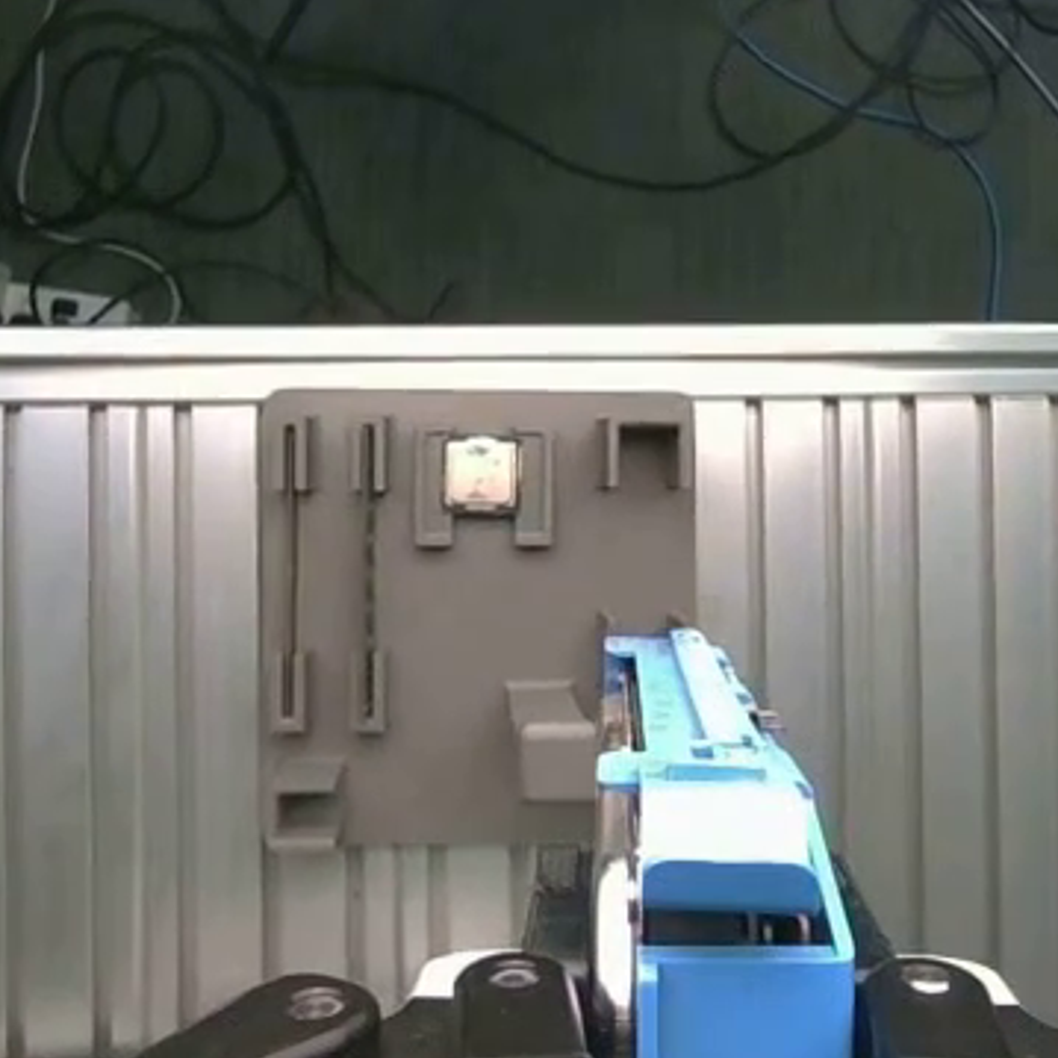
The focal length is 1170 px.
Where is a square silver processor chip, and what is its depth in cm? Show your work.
Location: (481, 467)
Edge pixels: (483, 437), (483, 514)
Span in the image = 514 - 437 = 77 px
True span ~ 3.6 cm
Depth = focal length * true span / span in the image = 1170 * 3.6 / 77 = 54.7 cm
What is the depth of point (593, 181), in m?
1.410
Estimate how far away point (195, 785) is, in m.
0.552
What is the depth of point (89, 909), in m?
0.547
